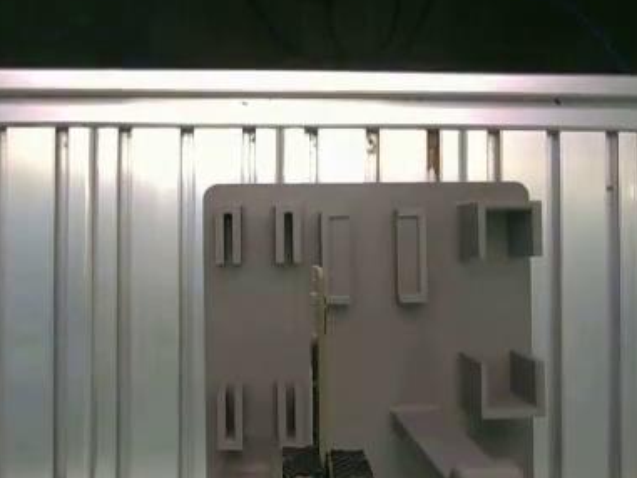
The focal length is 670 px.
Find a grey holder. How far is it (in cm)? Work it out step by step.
Location: (433, 368)
Edges: (205, 360), (531, 356)
Apparent size = √((531 - 205)² + (360 - 356)²) = 326 px
Physical size ≈ 19.9 cm
Depth = focal length · physical size / apparent size = 670 · 19.9 / 326 = 40.9 cm
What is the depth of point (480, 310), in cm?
42.0
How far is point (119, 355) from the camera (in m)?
0.42
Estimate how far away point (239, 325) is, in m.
0.42
